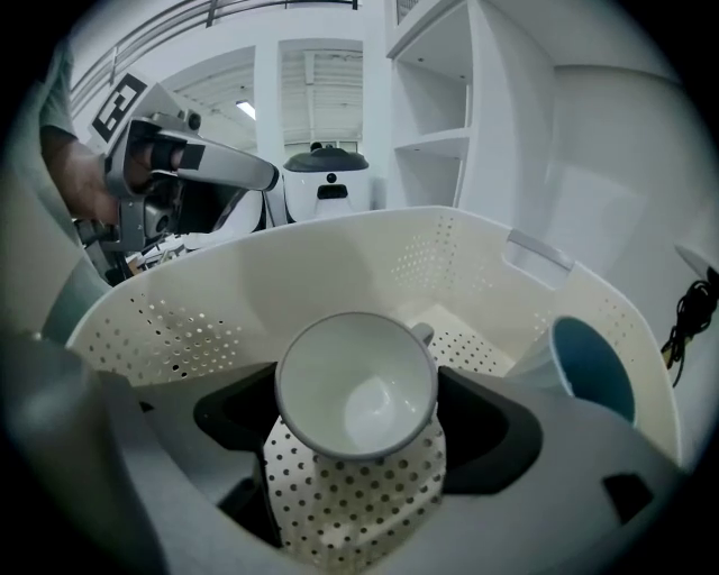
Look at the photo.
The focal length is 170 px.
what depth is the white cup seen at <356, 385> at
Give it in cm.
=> I'd estimate 9.5 cm.
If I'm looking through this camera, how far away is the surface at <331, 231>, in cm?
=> It's 12.6 cm away.
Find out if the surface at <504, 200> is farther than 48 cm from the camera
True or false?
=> False.
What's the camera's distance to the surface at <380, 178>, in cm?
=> Roughly 110.9 cm.
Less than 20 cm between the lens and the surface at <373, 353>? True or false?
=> True.
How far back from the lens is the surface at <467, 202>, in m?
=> I'd estimate 0.205 m.
